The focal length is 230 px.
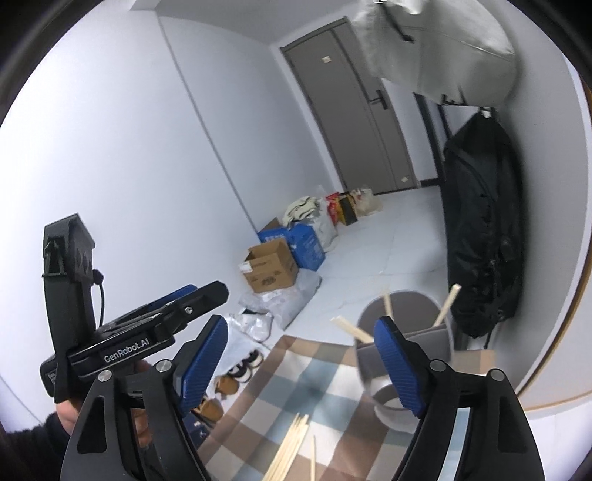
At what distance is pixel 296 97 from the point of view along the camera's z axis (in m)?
2.041

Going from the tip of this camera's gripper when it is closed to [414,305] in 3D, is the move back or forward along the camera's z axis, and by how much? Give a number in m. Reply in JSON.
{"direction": "forward", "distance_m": 0.106}

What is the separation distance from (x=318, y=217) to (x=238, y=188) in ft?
1.903

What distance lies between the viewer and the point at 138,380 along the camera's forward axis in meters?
0.067

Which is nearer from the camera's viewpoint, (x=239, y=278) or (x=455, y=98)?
(x=455, y=98)

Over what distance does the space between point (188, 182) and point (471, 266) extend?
4.118ft

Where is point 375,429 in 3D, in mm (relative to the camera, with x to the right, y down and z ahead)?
(107, 252, 250)

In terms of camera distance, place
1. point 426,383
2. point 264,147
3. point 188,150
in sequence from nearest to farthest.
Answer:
point 426,383, point 188,150, point 264,147

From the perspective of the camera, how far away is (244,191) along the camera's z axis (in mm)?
1413

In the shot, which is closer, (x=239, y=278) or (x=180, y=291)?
(x=180, y=291)

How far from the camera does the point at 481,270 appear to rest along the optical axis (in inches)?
12.27

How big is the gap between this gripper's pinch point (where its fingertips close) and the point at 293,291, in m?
1.105

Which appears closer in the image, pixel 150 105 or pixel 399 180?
pixel 150 105

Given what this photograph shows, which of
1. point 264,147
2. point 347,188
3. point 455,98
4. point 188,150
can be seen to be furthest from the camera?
point 347,188

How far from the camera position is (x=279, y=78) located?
1823 mm

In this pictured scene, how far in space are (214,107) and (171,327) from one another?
5.253 ft

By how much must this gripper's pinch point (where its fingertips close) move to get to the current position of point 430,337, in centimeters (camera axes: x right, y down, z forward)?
(14.1, 5.2, 8.2)

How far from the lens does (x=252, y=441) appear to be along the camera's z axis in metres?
0.291

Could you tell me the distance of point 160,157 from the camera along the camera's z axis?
92.9 centimetres

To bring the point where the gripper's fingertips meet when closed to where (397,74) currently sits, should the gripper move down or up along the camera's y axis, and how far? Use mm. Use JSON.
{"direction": "up", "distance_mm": 296}

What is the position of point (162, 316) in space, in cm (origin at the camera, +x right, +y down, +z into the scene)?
(-8.3, 3.5, 11.4)

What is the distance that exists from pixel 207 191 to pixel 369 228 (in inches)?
48.02

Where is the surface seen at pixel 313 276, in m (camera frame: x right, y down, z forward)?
(0.068, 0.114, 1.345)

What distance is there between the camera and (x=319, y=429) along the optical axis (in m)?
0.283

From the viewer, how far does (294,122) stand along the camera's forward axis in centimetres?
198.1

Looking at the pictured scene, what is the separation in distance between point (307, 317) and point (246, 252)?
55.5 centimetres

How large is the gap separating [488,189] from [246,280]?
1224 mm
